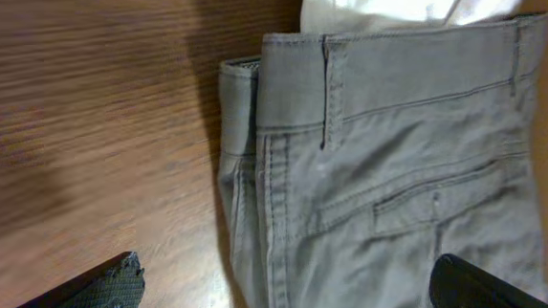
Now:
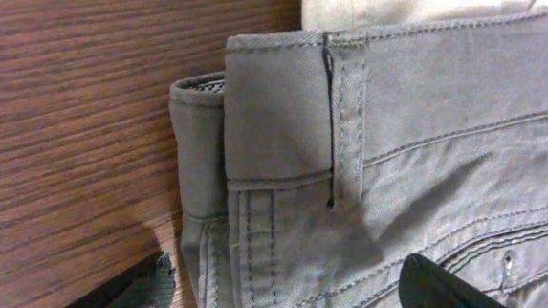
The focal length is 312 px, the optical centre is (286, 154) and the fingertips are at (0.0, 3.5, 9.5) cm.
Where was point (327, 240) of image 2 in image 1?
[319, 171]
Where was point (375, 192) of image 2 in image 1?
[349, 141]
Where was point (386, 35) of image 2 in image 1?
[358, 38]
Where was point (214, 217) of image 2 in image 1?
[245, 155]
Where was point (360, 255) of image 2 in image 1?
[338, 185]
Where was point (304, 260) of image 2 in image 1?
[305, 184]
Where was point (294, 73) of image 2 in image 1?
[305, 58]
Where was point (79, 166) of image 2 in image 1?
[154, 118]
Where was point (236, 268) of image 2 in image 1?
[261, 188]
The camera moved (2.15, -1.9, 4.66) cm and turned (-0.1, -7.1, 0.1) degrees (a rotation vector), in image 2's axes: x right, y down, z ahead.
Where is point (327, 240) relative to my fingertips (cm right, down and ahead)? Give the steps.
In image 1: (319, 171)
Lens distortion: small
With the camera's turn undone = (319, 171) rotated by (0.1, 7.1, -0.1) degrees = (359, 171)
Parallax in y = 171 - 240 = -69 px
Pixels from centre = 171 - 154 = 17 px
Depth = (focal length * move down - pixels from centre * move ahead) / parallax = (312 * (-1.9) - 17 * 4.66) / (-69) = (-592.8 - 79.22) / (-69) = -672.02 / (-69) = 9.7 cm
Right of the camera = (x - centre x) * depth / focal length = (327 - 286) * 9.7 / 312 = 1.3 cm
Down from the camera = (y - centre y) * depth / focal length = (240 - 154) * 9.7 / 312 = 2.7 cm
From the fingertips = (right, down, depth) - fingertips = (1.3, 2.7, 9.7) - (0.0, 3.5, 9.5) = (1.3, -0.8, 0.2) cm
Would the fingertips close on that exact spot? maybe
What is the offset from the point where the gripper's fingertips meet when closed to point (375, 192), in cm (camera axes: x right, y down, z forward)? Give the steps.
In image 1: (349, 141)
Lens distortion: small
With the camera's turn undone = (349, 141) rotated by (0.1, 7.1, -0.1) degrees = (390, 140)
Parallax in y = 140 - 192 = -52 px
Pixels from centre = 140 - 154 = -14 px
Depth = (focal length * move down - pixels from centre * move ahead) / parallax = (312 * (-1.9) - (-14) * 4.66) / (-52) = (-592.8 - (-65.24)) / (-52) = -527.56 / (-52) = 10.1 cm
Right of the camera = (x - centre x) * depth / focal length = (375 - 286) * 10.1 / 312 = 2.9 cm
Down from the camera = (y - centre y) * depth / focal length = (192 - 154) * 10.1 / 312 = 1.2 cm
From the fingertips = (right, down, depth) - fingertips = (2.9, 1.2, 10.1) - (0.0, 3.5, 9.5) = (2.9, -2.3, 0.6) cm
Would the fingertips close on that exact spot? no
